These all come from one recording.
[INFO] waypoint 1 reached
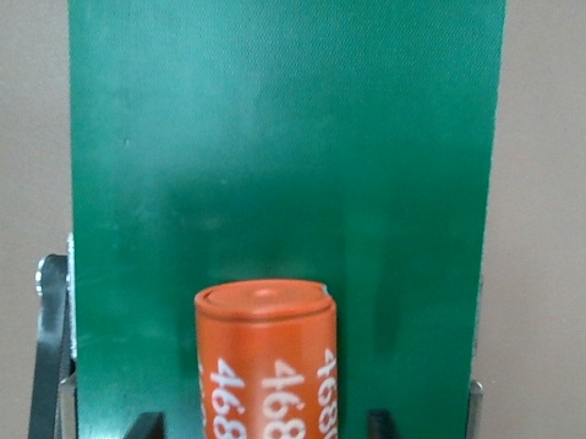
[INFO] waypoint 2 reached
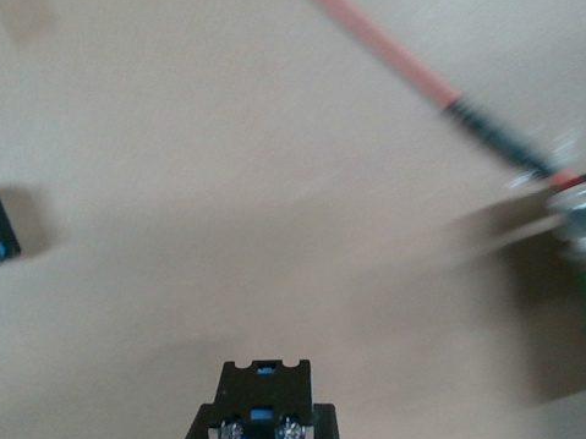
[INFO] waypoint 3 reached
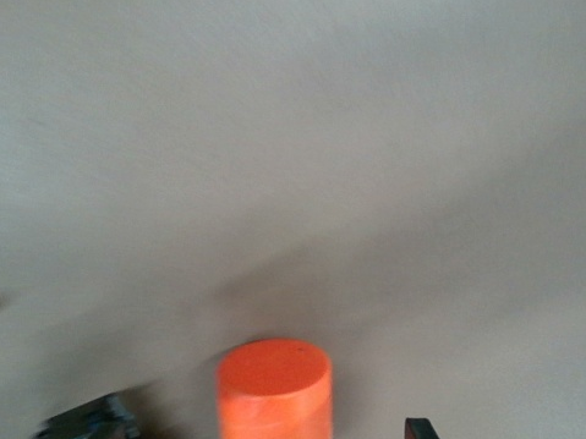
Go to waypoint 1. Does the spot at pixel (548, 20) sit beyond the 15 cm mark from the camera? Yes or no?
yes

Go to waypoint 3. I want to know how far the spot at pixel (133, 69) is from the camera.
The spot at pixel (133, 69) sits about 17.5 cm away.

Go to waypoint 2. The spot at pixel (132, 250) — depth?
It's 24.0 cm away.

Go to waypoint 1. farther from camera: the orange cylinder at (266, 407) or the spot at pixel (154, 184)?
The spot at pixel (154, 184), it's more distant.

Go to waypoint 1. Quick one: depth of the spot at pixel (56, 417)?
It's roughly 18.6 cm from the lens.

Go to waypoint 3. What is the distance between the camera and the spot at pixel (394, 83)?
Its depth is about 18.9 cm.

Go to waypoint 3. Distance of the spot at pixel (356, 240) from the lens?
The spot at pixel (356, 240) sits about 20.2 cm away.

